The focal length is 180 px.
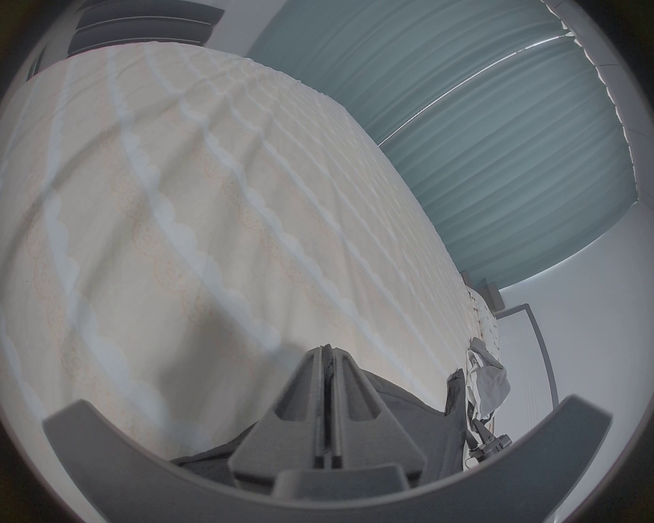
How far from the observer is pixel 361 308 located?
0.632 ft

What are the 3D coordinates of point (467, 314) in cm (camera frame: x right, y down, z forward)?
(71.5, 26.5, 72.9)

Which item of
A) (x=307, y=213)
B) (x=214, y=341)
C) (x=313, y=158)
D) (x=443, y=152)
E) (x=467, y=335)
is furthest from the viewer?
(x=443, y=152)

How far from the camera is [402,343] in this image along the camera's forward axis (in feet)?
0.727

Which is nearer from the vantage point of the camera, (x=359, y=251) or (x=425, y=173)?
(x=359, y=251)

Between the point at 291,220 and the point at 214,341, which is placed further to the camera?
the point at 291,220

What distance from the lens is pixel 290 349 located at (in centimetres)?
11.9

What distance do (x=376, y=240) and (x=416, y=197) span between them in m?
1.254

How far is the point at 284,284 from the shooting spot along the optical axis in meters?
0.139

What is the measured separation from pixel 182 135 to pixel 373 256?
275 millimetres

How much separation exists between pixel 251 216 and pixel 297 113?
1.094ft

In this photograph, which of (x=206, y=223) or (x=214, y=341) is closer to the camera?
(x=214, y=341)

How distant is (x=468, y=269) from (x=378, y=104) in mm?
1609

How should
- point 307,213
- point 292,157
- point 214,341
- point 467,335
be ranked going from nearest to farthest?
point 214,341 → point 307,213 → point 292,157 → point 467,335

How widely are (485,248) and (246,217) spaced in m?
1.826

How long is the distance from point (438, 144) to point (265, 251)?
4.814 feet

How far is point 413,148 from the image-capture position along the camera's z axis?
107.5 cm

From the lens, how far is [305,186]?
0.213m

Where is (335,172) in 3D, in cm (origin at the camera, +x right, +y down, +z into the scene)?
(1.5, -15.8, 29.3)

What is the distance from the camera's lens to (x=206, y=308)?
9.3 centimetres

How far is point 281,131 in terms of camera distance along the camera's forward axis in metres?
0.236

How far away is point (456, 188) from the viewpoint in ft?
3.601

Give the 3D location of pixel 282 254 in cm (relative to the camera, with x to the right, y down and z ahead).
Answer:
(-3.8, -0.7, 15.0)
